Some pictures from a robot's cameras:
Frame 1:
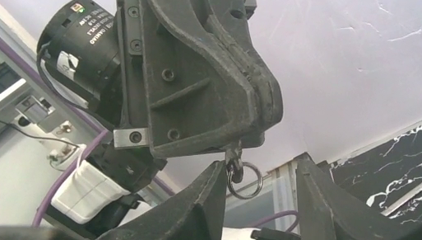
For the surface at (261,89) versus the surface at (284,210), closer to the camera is the surface at (261,89).
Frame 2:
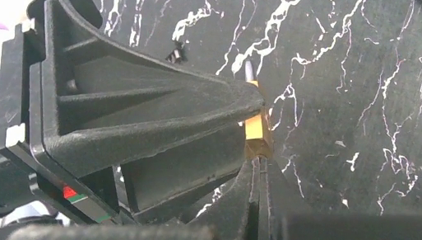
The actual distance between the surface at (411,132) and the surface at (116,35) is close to 419 mm.
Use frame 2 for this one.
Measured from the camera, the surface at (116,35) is 532 mm away.
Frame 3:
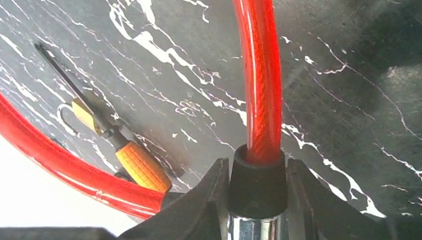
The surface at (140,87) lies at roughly 284 mm from the camera.
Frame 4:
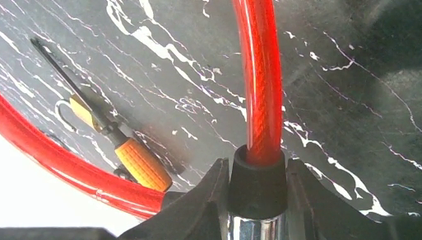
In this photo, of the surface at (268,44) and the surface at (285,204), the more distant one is the surface at (285,204).
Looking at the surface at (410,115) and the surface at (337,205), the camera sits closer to the surface at (337,205).
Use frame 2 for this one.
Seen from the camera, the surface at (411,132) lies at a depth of 254 mm.
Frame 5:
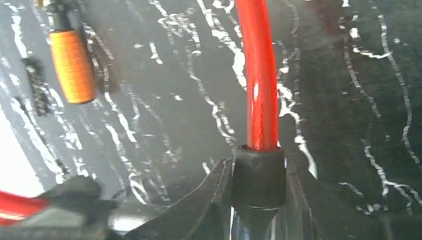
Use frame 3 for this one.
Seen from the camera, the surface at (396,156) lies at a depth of 158 mm.
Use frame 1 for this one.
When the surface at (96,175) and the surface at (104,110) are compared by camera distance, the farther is the surface at (96,175).
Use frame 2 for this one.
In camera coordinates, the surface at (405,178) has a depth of 253 mm.
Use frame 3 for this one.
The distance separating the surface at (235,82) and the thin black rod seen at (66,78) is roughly 227 mm.
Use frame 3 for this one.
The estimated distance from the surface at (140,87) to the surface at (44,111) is 304 mm.
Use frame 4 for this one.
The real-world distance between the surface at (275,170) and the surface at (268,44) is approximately 46 mm.
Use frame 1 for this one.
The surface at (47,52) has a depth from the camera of 265 mm.
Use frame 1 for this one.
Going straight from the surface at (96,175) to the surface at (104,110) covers 94 mm.
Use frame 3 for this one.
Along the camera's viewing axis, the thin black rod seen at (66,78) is 369 mm out.
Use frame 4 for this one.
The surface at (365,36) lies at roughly 125 mm from the camera.
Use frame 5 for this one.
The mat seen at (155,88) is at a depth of 280 mm.
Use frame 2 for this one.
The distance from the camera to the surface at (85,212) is 166 mm.
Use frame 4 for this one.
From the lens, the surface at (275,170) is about 129 mm away.
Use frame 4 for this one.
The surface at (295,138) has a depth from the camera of 197 mm.
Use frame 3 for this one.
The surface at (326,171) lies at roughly 201 mm from the camera.
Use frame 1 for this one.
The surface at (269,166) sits 762 mm from the camera.
